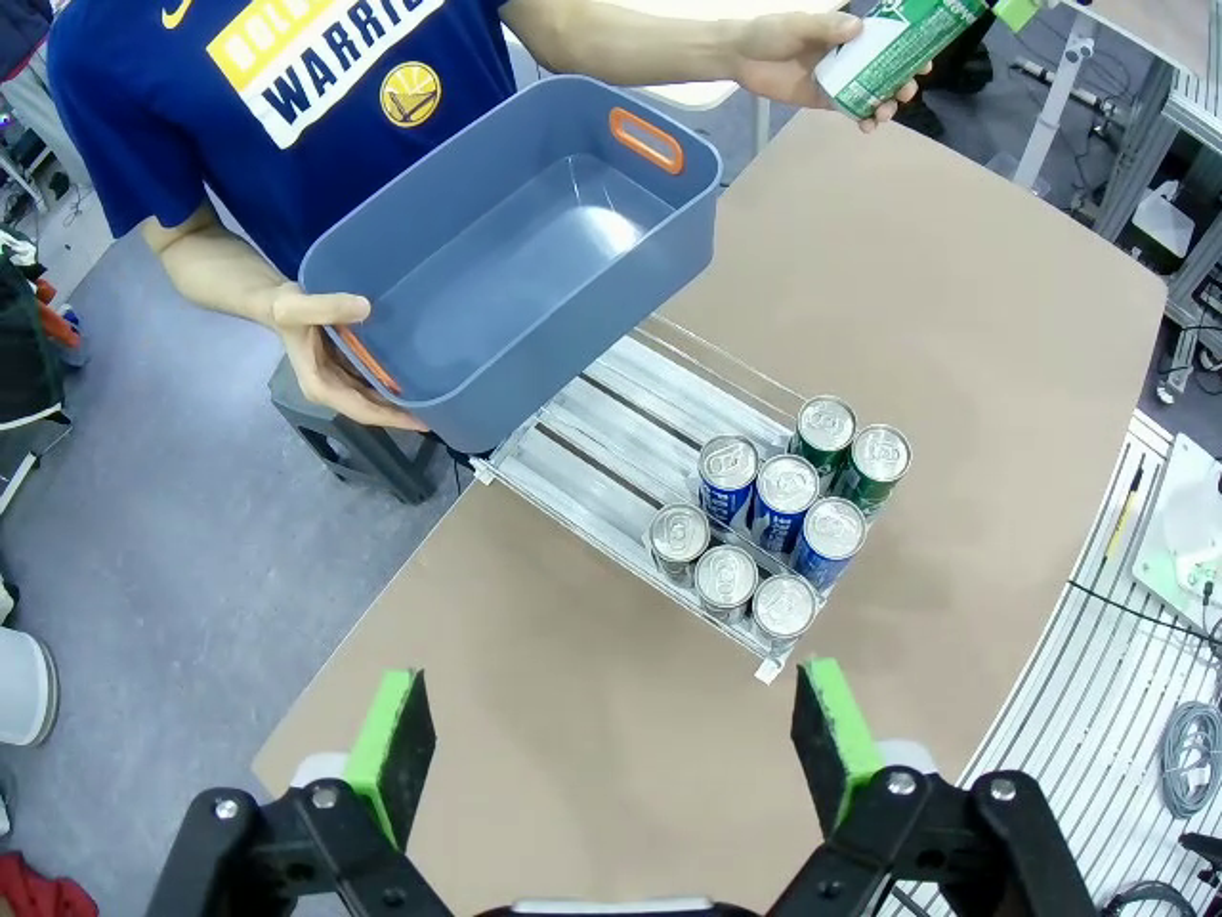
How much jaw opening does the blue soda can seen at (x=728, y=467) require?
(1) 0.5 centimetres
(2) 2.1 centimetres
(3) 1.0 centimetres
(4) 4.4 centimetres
4
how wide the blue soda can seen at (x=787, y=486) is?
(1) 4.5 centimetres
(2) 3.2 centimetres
1
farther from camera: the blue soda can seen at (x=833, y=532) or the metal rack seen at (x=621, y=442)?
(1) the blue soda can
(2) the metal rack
2
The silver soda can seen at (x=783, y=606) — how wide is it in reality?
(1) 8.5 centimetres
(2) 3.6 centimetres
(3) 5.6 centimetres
3
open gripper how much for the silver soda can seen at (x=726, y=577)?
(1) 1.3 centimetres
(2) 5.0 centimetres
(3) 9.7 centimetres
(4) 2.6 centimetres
2
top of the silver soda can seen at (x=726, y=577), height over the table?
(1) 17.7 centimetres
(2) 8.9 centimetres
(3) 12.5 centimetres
3
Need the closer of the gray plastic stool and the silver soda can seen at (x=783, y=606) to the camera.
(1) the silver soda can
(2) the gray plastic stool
1
